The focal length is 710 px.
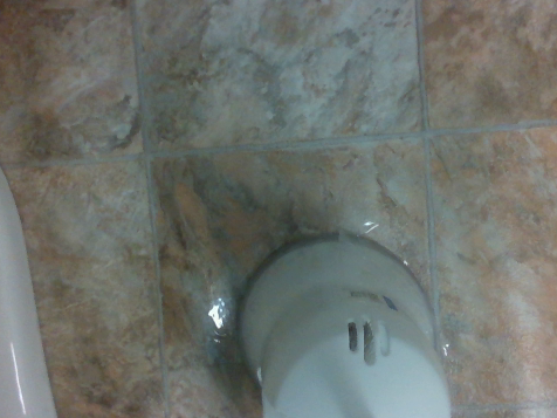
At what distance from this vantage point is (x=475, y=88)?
475mm

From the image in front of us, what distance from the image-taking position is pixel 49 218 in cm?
48.3

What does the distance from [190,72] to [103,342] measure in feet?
0.64

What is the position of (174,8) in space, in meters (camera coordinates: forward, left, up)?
(0.468, 0.068, 0.132)

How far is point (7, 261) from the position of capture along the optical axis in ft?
1.56

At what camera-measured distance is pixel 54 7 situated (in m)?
0.47

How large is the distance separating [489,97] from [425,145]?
0.174 ft

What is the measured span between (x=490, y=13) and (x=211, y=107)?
0.20 metres

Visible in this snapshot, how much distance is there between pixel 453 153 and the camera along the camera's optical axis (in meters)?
0.48

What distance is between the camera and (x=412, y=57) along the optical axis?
47.2 cm

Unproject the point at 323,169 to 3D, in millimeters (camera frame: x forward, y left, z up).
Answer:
(480, -31, 27)

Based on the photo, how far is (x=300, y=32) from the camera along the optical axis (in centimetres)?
47.0

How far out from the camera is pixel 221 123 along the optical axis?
47.7 cm

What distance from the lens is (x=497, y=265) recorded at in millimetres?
488

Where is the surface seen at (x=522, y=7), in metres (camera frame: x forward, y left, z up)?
(0.469, -0.161, 0.133)

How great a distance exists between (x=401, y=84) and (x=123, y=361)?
268mm

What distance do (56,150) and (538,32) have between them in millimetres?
330

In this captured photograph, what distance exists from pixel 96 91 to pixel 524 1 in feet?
0.95
